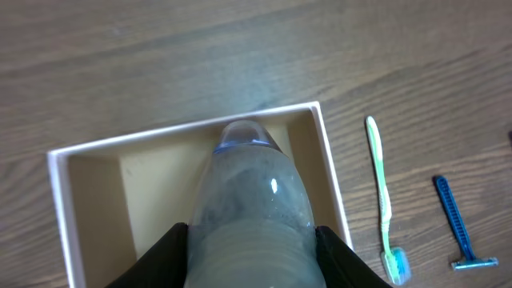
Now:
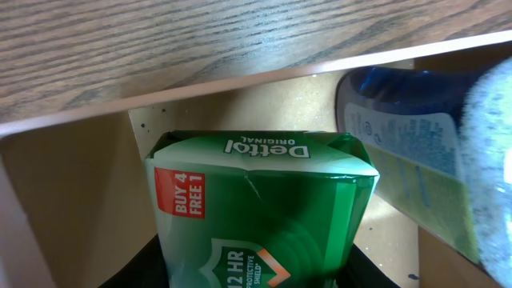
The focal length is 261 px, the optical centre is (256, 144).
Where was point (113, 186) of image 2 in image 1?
[107, 190]
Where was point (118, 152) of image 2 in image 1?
[112, 173]
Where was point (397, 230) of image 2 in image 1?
hidden
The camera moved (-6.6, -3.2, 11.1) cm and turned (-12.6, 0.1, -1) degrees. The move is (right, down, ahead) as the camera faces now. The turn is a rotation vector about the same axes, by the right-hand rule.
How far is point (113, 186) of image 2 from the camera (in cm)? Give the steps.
Match in image 1: (107, 190)
Lens distortion: small
With the camera's turn undone = (107, 190) rotated by (12.6, -0.1, 1) degrees = (108, 130)
Disparity in y = 130 − 186 = -56 px
Pixels from centre = 130 − 144 = -14 px
Depth = (focal length × move down − pixels from centre × move ahead) / disparity = (261 × (-3.2) − (-14) × 11.1) / (-56) = (-835.2 − (-155.4)) / (-56) = -679.8 / (-56) = 12.1 cm
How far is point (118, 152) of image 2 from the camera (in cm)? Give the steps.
Match in image 1: (112, 173)
Lens distortion: small
With the camera's turn undone = (112, 173) rotated by (12.6, -0.1, 1) degrees = (111, 113)
Disparity in y = 113 − 152 = -39 px
Pixels from centre = 113 − 144 = -31 px
Depth = (focal length × move down − pixels from centre × move ahead) / disparity = (261 × (-3.2) − (-31) × 11.1) / (-39) = (-835.2 − (-344.1)) / (-39) = -491.1 / (-39) = 12.6 cm
